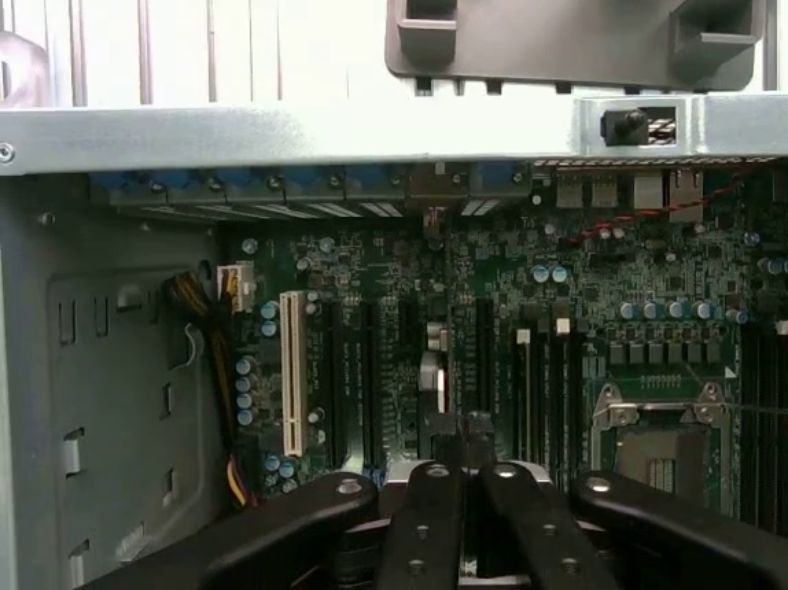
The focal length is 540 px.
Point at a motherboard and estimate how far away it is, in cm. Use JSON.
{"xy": [584, 314], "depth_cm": 29.1}
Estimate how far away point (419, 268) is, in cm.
29.2
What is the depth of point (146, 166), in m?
0.143
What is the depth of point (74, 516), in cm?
17.5
